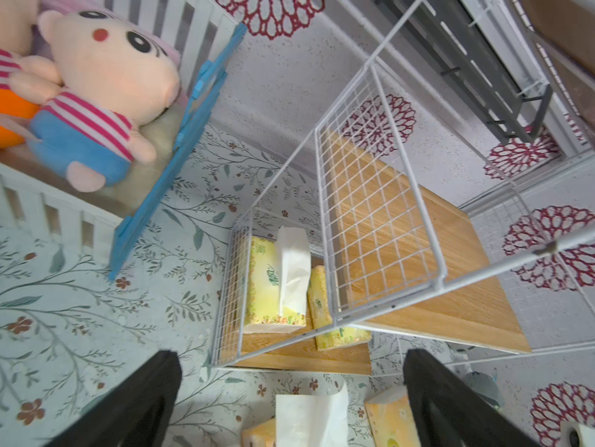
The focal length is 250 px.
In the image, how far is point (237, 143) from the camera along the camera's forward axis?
1.788 feet

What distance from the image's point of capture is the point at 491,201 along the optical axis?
75.5 centimetres

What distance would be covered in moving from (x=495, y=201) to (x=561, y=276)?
23.3 cm

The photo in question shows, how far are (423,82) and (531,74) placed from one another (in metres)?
0.184

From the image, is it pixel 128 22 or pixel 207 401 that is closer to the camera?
pixel 207 401

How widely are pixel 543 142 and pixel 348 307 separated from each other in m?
0.787

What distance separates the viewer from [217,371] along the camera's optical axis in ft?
1.080

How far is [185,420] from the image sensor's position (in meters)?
0.286

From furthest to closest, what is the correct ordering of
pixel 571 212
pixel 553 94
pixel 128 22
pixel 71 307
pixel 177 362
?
pixel 571 212 → pixel 553 94 → pixel 128 22 → pixel 71 307 → pixel 177 362

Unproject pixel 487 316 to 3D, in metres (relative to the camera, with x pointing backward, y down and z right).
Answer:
(-0.271, 0.094, 0.207)

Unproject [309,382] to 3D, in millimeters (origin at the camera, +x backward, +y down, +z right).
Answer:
(-396, 235, 19)

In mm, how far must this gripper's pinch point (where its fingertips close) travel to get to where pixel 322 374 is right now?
370

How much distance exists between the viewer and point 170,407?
0.282 ft

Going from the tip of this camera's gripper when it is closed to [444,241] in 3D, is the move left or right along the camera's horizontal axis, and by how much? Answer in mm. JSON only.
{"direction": "right", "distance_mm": 175}

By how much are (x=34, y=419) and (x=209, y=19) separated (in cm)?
45.4

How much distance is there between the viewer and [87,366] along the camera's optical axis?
258 mm

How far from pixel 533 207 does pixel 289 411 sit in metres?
0.825

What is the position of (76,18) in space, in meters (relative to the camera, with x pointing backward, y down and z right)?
(-0.237, -0.184, -0.212)

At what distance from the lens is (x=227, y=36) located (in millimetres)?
347

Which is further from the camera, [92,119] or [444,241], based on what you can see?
[444,241]

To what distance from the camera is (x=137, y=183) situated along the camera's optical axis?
0.310 meters

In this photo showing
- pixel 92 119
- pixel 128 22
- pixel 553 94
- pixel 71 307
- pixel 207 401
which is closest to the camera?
pixel 92 119

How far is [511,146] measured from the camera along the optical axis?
0.639m

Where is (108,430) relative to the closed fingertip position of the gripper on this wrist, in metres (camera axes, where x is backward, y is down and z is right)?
(0.038, -0.005, -0.044)

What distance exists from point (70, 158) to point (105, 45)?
0.346ft

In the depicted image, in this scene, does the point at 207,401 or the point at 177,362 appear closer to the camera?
the point at 177,362

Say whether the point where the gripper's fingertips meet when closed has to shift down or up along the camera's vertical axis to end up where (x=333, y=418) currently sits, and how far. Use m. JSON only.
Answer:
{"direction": "down", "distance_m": 0.167}
